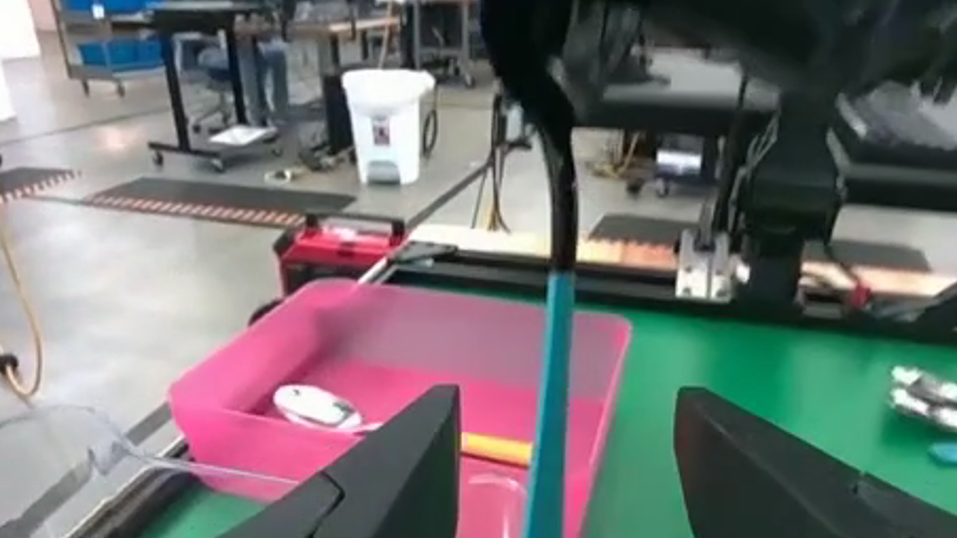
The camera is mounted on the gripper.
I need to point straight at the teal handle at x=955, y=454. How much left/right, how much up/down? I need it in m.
Right: 0.282 m, down: 0.194 m.
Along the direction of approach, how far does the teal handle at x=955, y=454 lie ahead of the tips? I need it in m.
~0.286 m.
